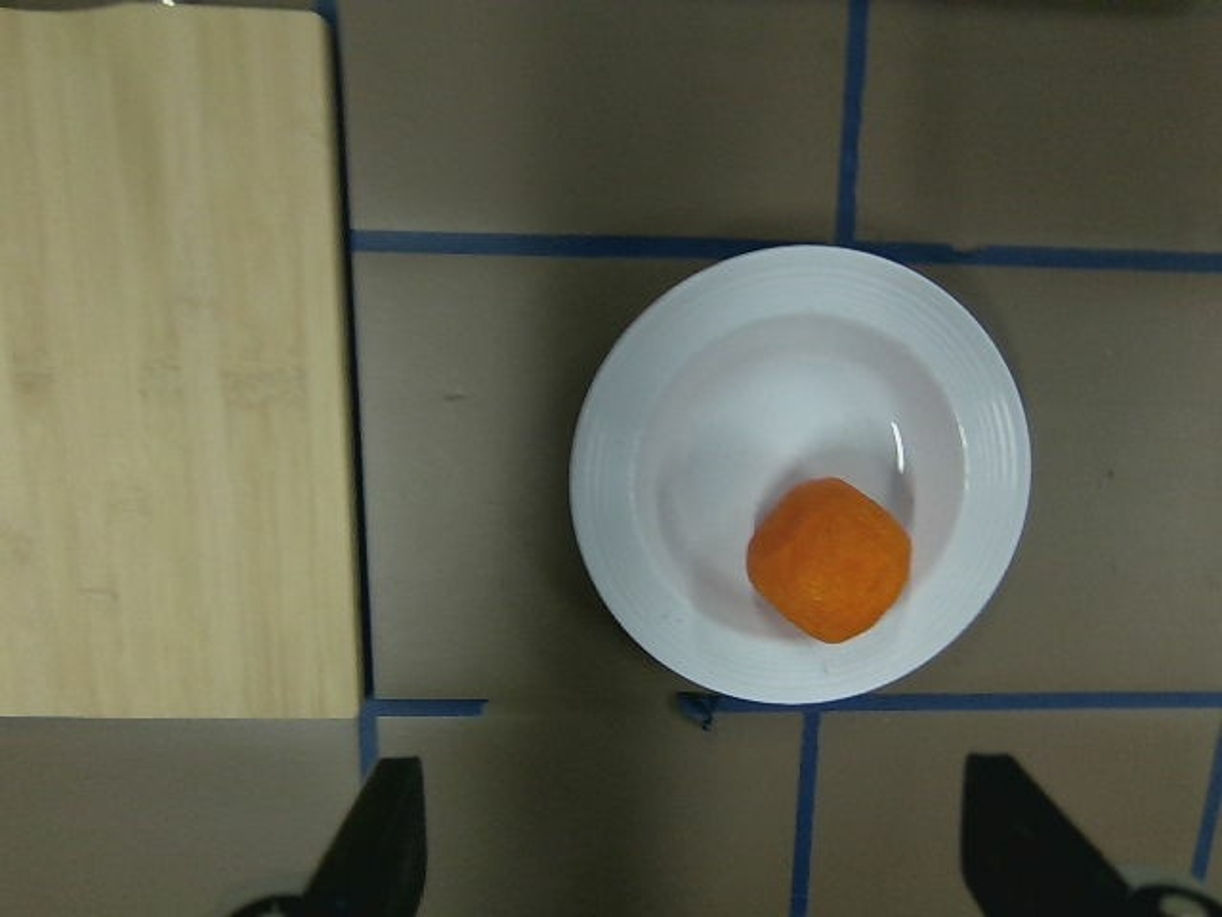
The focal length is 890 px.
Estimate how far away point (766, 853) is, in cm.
50.9
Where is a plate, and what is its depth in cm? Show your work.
Position in the image: (795, 363)
Edge pixels: (571, 474), (1028, 474)
Apparent size = 1028 - 571 = 457 px
Actual size ~ 22.4 cm
Depth = focal length * actual size / apparent size = 890 * 22.4 / 457 = 43.6 cm
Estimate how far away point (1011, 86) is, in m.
0.42
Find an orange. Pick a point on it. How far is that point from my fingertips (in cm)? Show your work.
Where the fingertips would meet: pixel (684, 779), depth ~ 16.0 cm
Orange: pixel (829, 554), depth ~ 39.8 cm
Forward = object depth - fingertip depth = 39.8 - 16.0 = 23.8 cm
Right of the fingertips ~ 8.4 cm
Down from the fingertips ~ -1.6 cm
Distance = sqrt(forward**2 + right**2 + down**2) = sqrt(23.8**2 + 8.4**2 + (-1.6)**2) = 25.3 cm
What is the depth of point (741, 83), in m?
0.41
